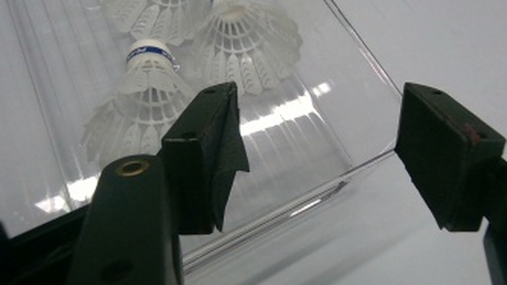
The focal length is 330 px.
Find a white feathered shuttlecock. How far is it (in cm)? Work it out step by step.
Location: (247, 41)
Edge pixels: (202, 26), (297, 61)
Apparent size = √((297 - 202)² + (61 - 26)²) = 101 px
Actual size ≈ 6.3 cm
Distance = focal length × actual size / apparent size = 330 × 6.3 / 101 = 20.6 cm
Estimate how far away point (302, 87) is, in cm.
23.0
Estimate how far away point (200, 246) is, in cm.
17.5
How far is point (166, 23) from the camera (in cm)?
22.6
